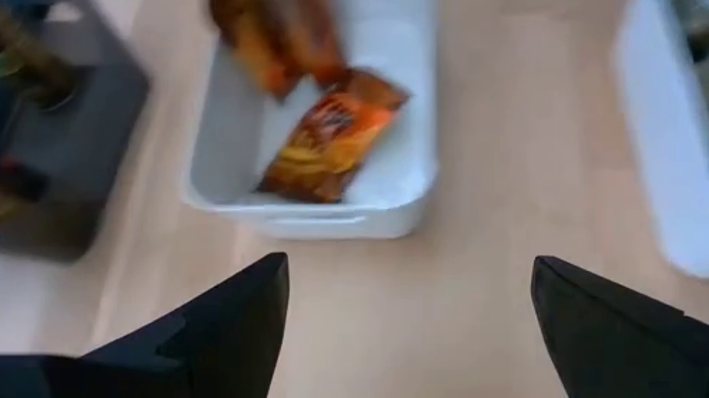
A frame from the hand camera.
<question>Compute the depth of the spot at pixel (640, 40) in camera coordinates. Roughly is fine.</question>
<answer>27 centimetres</answer>
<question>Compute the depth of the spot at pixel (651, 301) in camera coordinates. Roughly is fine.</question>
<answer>8 centimetres</answer>
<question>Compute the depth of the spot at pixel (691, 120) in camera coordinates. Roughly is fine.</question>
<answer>22 centimetres</answer>
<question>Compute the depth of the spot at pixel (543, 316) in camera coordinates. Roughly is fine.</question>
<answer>10 centimetres</answer>
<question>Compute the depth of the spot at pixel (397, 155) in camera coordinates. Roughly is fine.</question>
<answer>32 centimetres</answer>
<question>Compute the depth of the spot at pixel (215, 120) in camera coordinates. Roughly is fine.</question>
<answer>28 centimetres</answer>
